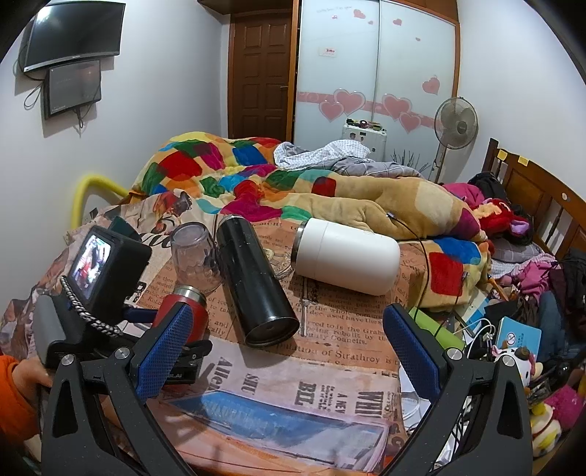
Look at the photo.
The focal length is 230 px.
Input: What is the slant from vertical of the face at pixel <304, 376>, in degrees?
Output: 90 deg
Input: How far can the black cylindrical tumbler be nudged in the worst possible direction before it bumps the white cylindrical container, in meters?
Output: 0.032 meters
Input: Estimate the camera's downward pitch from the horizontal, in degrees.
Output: 38 deg
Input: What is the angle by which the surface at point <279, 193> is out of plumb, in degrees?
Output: 86 deg
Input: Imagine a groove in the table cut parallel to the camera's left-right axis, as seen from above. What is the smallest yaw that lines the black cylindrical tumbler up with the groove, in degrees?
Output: 65 deg
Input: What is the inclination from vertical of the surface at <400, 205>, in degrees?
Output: 31 deg
